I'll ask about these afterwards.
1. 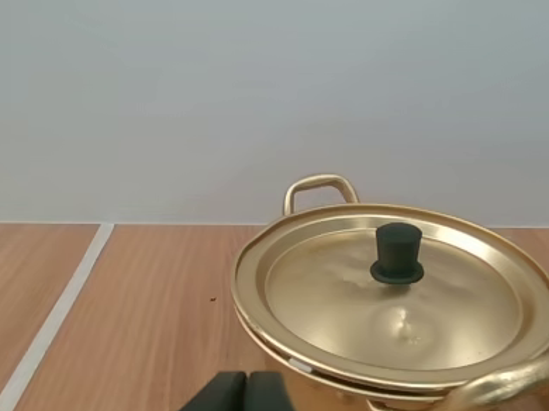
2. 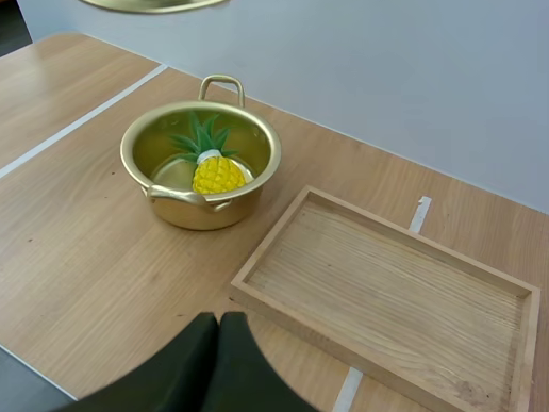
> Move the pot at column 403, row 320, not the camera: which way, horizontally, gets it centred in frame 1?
left
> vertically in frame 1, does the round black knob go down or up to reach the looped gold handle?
down
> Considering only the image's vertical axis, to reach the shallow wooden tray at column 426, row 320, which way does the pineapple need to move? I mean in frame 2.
down
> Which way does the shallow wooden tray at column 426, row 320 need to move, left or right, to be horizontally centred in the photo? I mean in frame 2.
left
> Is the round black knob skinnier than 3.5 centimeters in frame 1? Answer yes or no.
Yes
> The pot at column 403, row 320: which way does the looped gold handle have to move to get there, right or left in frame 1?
left
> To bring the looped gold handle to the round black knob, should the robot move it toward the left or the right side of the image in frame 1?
left
